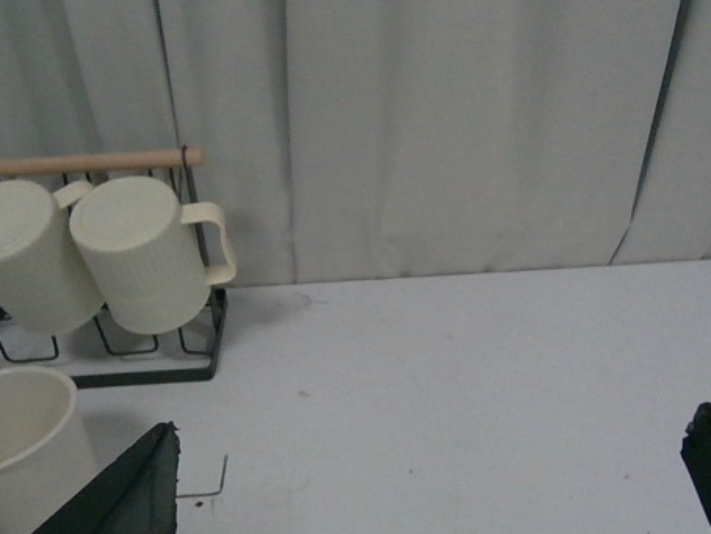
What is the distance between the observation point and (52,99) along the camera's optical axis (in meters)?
0.522

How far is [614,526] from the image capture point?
15.12 inches

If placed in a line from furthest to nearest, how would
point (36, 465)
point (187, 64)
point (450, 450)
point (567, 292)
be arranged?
point (567, 292) > point (187, 64) > point (450, 450) > point (36, 465)

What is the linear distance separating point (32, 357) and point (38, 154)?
0.177 metres

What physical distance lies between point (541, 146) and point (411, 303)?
192 mm

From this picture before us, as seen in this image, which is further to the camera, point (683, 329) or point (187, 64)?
point (683, 329)

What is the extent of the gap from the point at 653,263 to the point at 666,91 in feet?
0.665

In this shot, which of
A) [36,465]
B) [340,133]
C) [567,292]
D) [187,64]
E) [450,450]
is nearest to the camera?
[36,465]

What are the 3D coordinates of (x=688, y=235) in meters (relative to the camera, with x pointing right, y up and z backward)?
(0.349, 0.033, -0.651)

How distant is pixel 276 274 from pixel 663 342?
1.231ft

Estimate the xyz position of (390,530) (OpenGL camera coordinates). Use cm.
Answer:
(2.2, -16.6, -38.6)

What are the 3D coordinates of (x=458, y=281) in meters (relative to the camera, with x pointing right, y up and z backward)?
(0.108, -0.015, -0.658)

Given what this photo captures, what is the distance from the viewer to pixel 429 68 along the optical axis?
52.7cm

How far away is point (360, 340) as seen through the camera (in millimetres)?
569

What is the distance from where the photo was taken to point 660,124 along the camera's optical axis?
56.7 centimetres

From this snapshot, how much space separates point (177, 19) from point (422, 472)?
15.02 inches

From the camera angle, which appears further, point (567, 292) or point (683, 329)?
point (567, 292)

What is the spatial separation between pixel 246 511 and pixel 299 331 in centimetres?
20.8

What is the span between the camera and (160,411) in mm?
490

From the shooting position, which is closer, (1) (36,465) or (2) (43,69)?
(1) (36,465)

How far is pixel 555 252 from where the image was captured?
2.154ft

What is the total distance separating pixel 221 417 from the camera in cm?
48.2

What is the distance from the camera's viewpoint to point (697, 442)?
3.80 inches
